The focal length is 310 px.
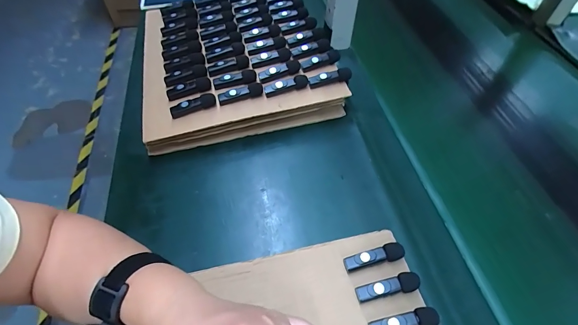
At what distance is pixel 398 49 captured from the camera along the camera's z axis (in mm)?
652

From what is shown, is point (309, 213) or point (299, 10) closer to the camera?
point (309, 213)

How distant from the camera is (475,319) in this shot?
12.47 inches

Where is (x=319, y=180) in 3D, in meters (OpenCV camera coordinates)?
(0.041, 0.023, 0.415)

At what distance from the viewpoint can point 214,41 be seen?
52.1 cm

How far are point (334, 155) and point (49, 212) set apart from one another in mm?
340

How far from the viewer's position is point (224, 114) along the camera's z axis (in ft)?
1.444

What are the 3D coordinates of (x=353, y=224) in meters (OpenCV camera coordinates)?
(0.077, 0.075, 0.372)

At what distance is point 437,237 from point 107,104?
1.621 meters

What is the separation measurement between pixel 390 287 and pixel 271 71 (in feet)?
1.076

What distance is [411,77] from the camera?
70.1 cm

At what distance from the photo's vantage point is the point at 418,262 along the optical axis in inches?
13.57

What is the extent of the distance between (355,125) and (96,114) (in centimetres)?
149.0

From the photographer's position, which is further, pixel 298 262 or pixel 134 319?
pixel 298 262

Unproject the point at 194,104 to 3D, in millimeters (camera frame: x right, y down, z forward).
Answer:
(-133, -82, 439)

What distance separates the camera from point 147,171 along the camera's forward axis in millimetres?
438

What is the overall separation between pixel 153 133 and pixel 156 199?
0.091m

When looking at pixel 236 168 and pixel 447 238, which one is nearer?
pixel 447 238

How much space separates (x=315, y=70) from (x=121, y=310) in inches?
15.28

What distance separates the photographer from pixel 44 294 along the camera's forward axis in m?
0.288

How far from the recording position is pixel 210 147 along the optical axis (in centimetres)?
46.2

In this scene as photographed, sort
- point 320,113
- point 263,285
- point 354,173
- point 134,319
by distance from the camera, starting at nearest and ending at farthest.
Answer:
point 134,319 → point 263,285 → point 354,173 → point 320,113

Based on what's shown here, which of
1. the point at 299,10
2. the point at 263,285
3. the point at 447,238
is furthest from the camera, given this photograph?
the point at 299,10
